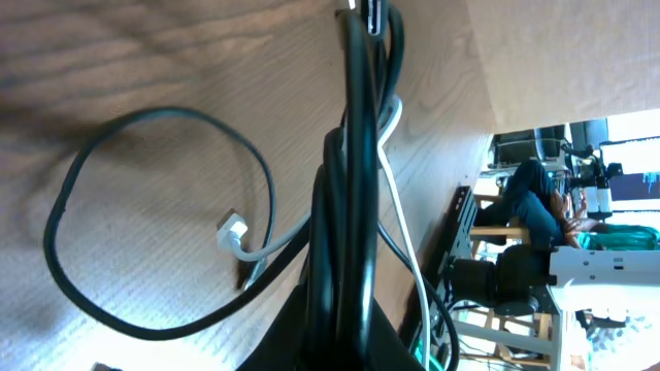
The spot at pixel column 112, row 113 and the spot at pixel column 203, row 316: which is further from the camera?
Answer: The spot at pixel column 203, row 316.
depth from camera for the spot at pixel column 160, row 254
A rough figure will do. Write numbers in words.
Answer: Twenty-two centimetres.
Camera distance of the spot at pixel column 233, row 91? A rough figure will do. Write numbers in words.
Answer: Twenty-seven centimetres.
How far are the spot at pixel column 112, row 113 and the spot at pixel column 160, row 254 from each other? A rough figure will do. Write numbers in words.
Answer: Nine centimetres.
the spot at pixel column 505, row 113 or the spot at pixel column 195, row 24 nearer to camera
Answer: The spot at pixel column 195, row 24.
